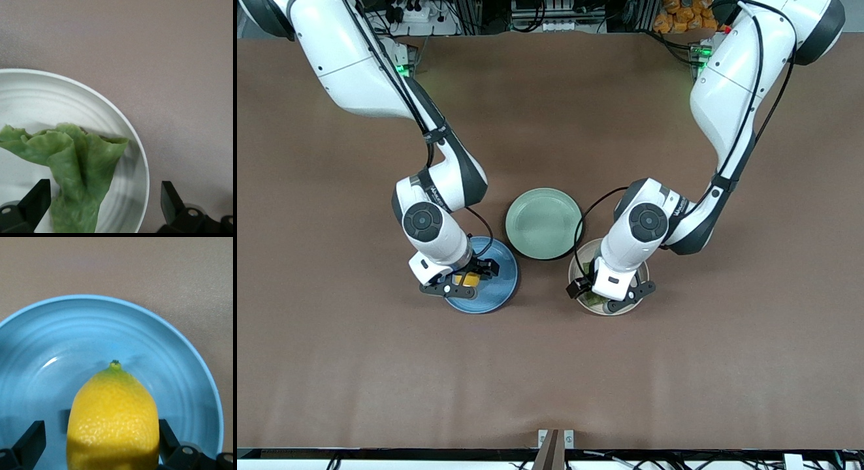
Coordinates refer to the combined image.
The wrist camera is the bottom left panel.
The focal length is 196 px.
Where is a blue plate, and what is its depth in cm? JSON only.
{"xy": [7, 361], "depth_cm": 15.0}
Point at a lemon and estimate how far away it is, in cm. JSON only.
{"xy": [112, 419], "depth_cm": 10.3}
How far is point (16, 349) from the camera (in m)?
0.148
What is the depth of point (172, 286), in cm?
15.2
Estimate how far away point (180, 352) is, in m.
0.139
